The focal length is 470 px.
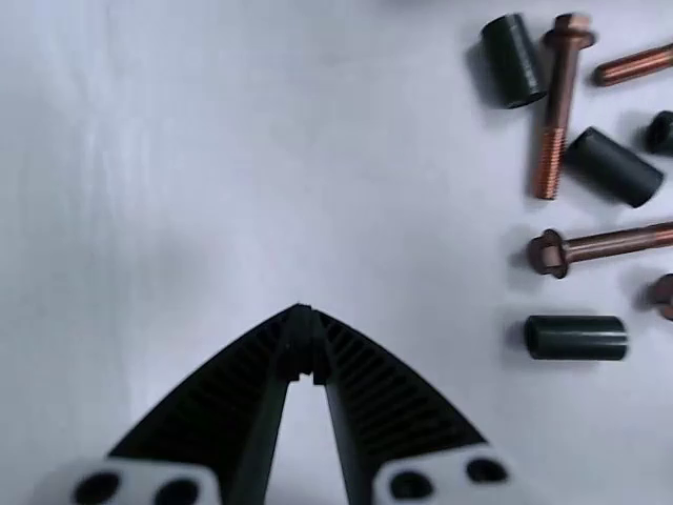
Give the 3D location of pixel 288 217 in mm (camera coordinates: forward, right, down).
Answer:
(209, -21, -15)

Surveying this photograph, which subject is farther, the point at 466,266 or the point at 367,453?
the point at 466,266

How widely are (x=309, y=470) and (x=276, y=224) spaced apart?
107mm

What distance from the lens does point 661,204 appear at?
200 mm

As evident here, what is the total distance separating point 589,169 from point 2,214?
25.6 cm

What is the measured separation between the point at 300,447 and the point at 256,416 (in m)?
0.124

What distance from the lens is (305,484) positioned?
0.666ft

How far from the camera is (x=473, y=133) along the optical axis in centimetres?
20.6

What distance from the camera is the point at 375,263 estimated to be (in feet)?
0.675

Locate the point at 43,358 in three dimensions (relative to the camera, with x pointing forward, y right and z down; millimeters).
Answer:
(213, -131, 48)

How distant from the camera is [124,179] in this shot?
214 millimetres

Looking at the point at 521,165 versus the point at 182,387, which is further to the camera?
the point at 521,165

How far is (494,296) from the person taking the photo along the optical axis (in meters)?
0.202

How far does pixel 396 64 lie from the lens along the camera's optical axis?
210mm

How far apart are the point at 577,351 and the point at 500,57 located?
12.1cm

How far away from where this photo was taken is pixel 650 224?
0.655 ft

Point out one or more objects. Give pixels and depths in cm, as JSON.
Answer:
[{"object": "bare table", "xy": [157, 158], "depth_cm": 21.4}]

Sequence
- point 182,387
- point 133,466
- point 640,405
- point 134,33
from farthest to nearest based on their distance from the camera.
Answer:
point 134,33 → point 640,405 → point 182,387 → point 133,466
